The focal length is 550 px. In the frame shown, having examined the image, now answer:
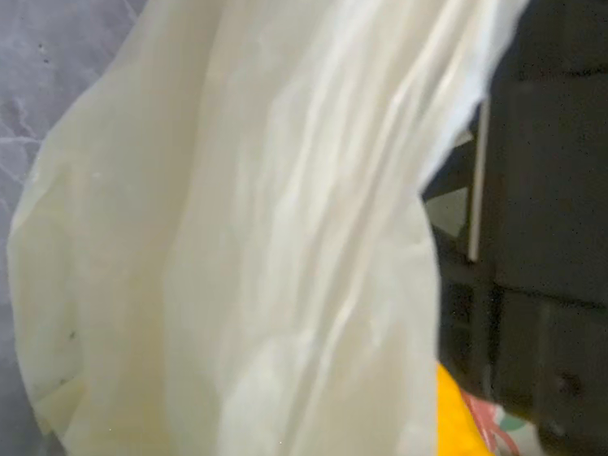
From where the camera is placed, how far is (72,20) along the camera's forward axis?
159mm

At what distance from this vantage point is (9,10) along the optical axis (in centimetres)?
15.2

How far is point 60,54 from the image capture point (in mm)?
155

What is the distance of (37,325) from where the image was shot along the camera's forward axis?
136 mm

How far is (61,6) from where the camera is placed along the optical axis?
0.158 metres

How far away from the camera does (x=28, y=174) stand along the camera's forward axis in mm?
143

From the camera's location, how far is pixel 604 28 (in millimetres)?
63

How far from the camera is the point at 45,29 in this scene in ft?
0.508
